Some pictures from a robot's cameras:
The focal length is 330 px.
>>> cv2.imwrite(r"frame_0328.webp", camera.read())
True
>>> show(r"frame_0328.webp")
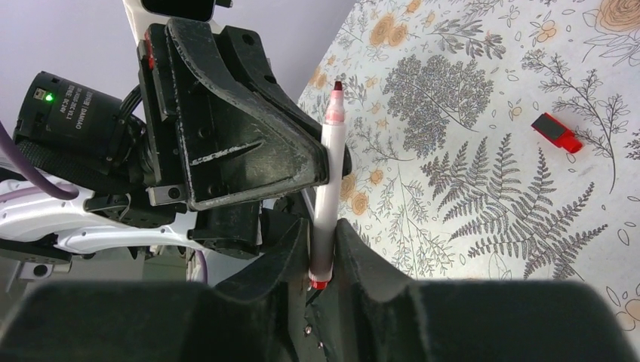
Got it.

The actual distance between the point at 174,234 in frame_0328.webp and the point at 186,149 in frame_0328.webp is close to 262 mm.
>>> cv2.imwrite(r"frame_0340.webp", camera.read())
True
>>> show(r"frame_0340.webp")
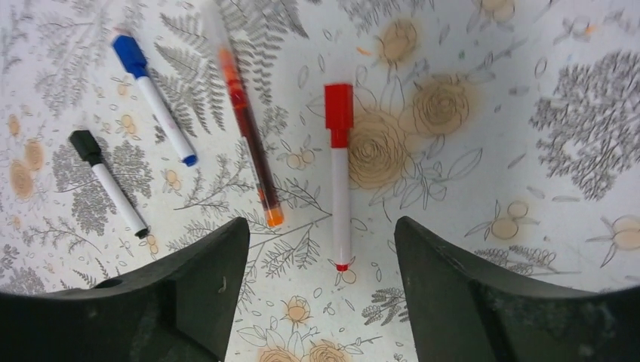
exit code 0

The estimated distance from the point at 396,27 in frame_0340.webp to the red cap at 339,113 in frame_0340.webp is 51 mm.
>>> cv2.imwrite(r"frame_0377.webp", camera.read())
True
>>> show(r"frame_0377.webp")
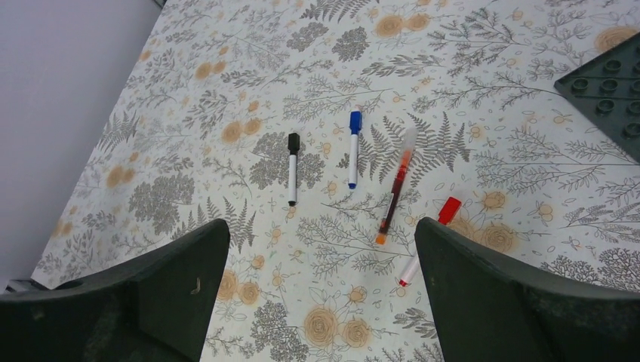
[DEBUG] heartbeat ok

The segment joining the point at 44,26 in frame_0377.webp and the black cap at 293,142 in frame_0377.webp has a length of 599 mm.
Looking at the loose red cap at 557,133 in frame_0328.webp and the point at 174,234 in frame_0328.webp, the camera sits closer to the loose red cap at 557,133 in frame_0328.webp.
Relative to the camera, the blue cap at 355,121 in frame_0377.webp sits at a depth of 420 mm.
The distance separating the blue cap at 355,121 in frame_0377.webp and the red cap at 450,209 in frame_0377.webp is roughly 163 mm.
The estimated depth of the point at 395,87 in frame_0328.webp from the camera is 396 mm.
